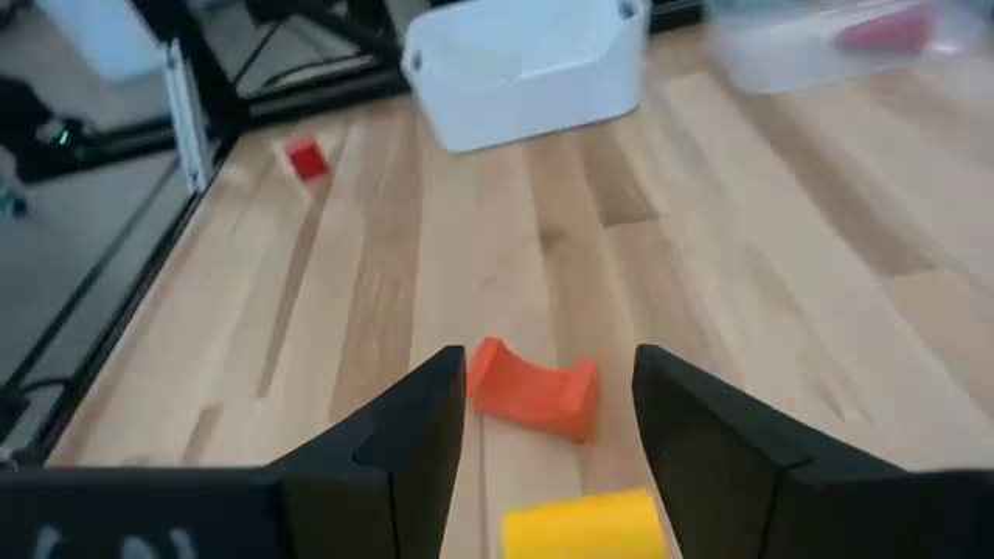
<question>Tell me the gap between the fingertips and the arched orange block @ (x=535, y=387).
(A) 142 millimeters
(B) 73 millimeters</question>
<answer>(A) 142 millimeters</answer>
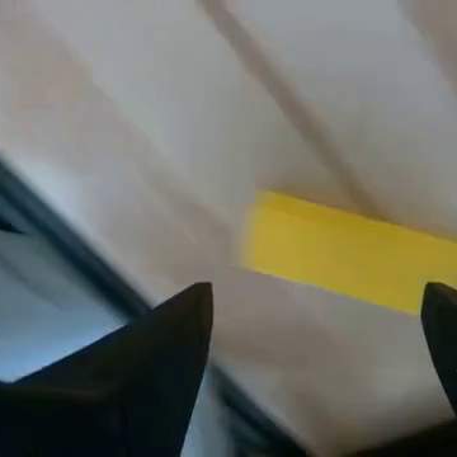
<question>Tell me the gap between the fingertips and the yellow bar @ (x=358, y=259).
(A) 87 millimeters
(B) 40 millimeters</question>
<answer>(B) 40 millimeters</answer>
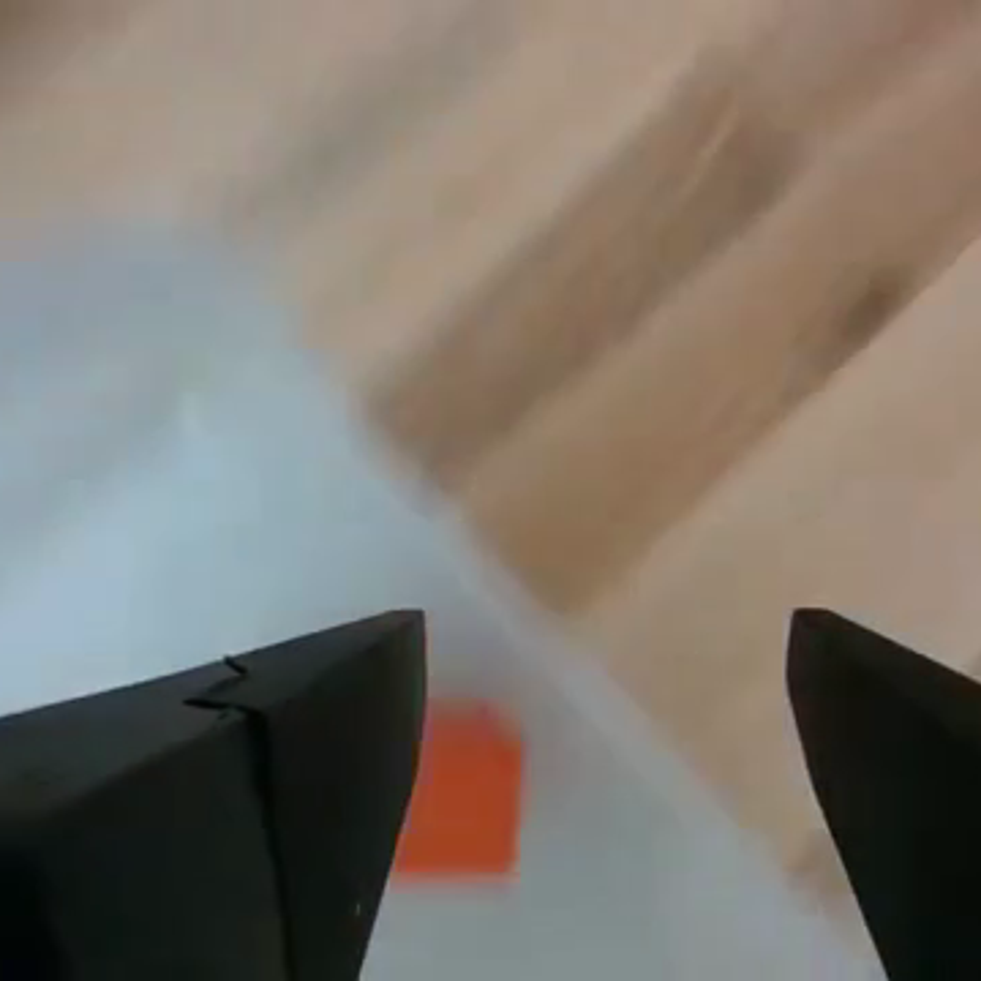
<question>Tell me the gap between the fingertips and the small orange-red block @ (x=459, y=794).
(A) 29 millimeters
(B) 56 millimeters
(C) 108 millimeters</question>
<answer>(C) 108 millimeters</answer>
